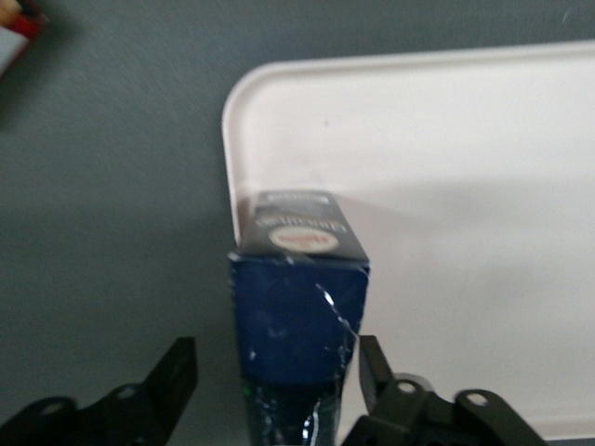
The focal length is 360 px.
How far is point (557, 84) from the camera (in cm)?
19.1
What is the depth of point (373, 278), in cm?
21.8
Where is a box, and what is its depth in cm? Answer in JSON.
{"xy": [297, 279], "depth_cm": 11.6}
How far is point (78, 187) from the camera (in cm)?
20.3
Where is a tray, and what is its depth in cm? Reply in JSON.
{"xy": [465, 186], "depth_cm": 20.4}
